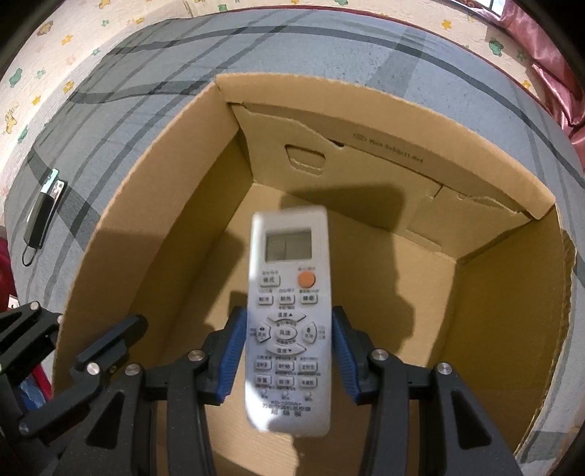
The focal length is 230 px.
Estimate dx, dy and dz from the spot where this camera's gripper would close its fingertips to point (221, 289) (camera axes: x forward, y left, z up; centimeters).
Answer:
(4.6, 5.5, 0.8)

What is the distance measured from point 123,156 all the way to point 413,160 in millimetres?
370

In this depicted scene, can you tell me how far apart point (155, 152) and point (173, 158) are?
0.49 inches

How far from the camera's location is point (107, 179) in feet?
0.794

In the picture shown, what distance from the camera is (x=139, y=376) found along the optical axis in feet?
0.199

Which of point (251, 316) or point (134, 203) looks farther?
point (251, 316)

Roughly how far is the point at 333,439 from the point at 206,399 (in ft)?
0.418

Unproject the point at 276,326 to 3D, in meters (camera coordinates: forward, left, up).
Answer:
(0.114, 0.006, -0.037)

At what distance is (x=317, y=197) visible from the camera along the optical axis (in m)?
0.180

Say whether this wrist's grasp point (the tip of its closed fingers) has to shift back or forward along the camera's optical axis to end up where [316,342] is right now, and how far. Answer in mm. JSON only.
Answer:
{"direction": "back", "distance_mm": 21}

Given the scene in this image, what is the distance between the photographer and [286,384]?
100 millimetres

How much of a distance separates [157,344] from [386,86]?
404 millimetres

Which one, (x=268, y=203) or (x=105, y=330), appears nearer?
(x=105, y=330)

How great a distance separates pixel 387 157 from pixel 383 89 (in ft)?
0.745

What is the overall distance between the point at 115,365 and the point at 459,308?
9.31 inches

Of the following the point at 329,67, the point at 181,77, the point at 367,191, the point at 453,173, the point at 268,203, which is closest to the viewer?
the point at 453,173

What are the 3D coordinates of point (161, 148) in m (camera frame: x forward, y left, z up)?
(0.094, 0.066, 0.055)

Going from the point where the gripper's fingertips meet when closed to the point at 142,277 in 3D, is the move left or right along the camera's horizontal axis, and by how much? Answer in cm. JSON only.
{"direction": "left", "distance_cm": 8.4}

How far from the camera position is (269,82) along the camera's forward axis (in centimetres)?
9.5

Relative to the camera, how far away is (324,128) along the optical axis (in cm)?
11.2

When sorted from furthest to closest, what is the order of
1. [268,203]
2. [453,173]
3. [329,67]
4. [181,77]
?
[181,77], [329,67], [268,203], [453,173]

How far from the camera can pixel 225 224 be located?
188 millimetres

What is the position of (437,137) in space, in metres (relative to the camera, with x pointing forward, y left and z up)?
(0.078, -0.070, 0.054)

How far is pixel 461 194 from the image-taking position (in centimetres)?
9.8

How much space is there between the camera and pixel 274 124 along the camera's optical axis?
12.4cm

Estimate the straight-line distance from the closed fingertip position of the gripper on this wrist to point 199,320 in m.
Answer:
0.087

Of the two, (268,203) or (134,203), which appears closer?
(134,203)
